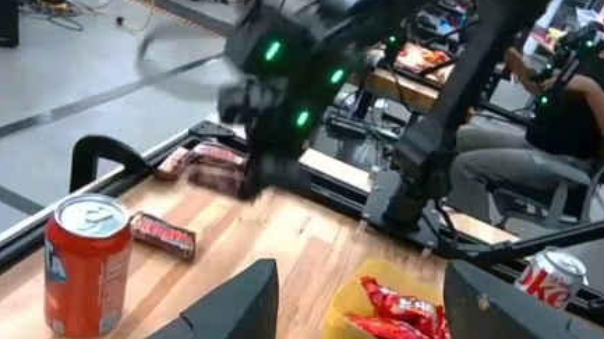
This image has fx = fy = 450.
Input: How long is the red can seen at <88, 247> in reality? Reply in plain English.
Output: A ruler laid along the red can seen at <88, 247> would read about 12.7 centimetres.
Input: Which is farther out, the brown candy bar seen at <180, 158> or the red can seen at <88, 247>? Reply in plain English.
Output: Of the brown candy bar seen at <180, 158> and the red can seen at <88, 247>, the more distant from the viewpoint is the brown candy bar.
